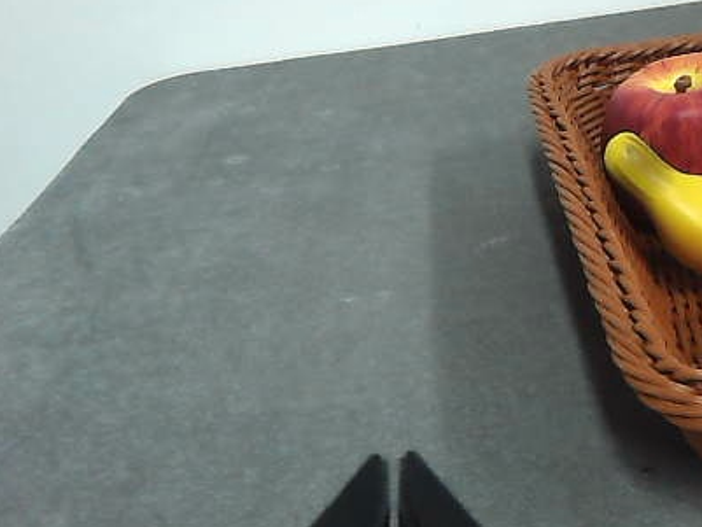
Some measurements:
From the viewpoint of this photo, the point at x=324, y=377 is 33 centimetres away.
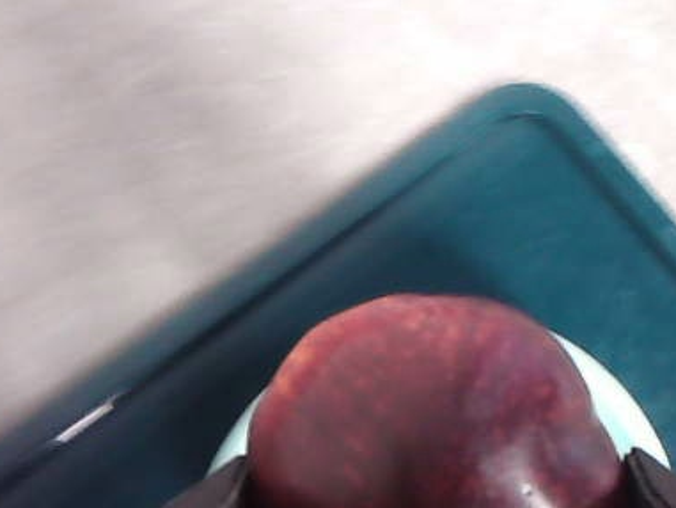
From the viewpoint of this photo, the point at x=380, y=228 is 28 centimetres away.
